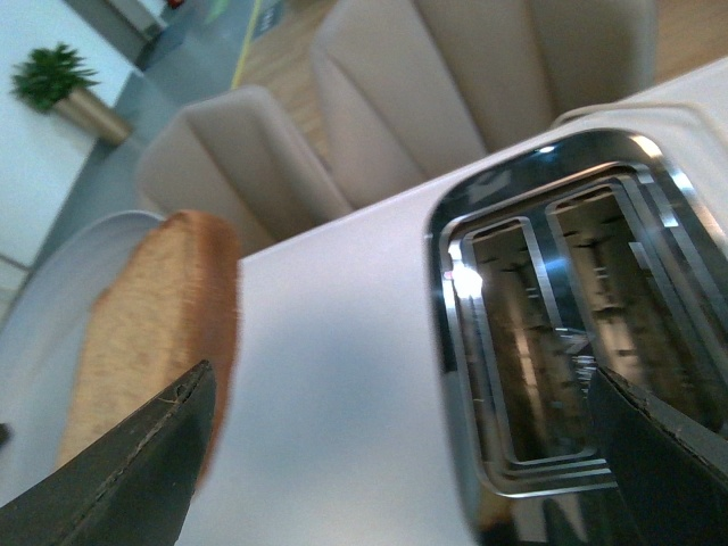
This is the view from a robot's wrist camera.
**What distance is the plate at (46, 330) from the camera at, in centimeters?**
29.6 cm

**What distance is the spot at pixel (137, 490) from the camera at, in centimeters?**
7.1 cm

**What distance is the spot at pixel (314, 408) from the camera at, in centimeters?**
53.8 cm

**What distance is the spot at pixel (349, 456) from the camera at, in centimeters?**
48.2 cm

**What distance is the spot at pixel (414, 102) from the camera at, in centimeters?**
73.4 cm

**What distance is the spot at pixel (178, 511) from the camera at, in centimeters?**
8.4 cm

